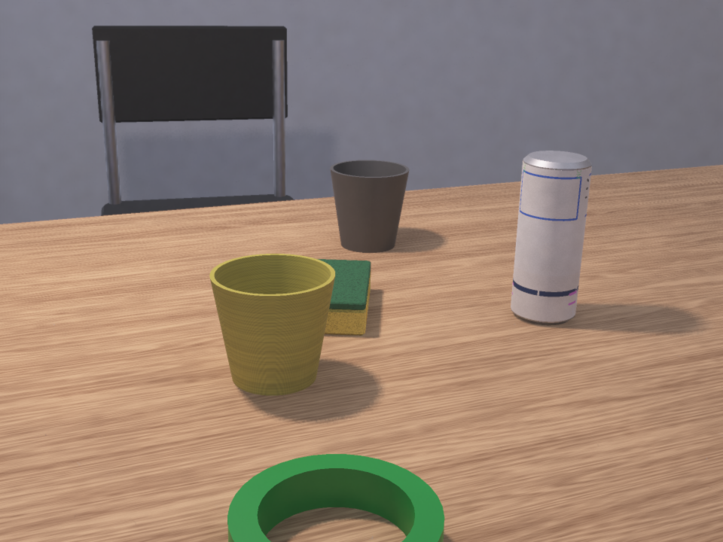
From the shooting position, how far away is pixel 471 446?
1.720 feet

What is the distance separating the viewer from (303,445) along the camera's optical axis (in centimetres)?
52.1

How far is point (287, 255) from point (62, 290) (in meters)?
0.251

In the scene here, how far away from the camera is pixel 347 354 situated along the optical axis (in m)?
0.644

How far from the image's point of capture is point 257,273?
0.618 m

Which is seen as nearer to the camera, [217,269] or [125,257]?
[217,269]

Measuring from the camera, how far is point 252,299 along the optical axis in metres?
0.545

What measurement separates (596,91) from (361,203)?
8.538 feet

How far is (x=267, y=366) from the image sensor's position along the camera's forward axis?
0.568m

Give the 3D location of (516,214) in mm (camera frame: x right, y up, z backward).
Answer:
(181, 67, -1017)

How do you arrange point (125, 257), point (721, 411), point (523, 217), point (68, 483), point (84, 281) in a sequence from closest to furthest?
point (68, 483) < point (721, 411) < point (523, 217) < point (84, 281) < point (125, 257)

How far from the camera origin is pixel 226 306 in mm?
559

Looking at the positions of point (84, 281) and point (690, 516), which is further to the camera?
point (84, 281)

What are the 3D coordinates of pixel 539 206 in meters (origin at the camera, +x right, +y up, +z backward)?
(0.138, 0.050, -0.671)

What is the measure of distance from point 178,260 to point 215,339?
196 mm

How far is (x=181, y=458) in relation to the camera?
50.5 centimetres

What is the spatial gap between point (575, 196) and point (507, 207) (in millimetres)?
380
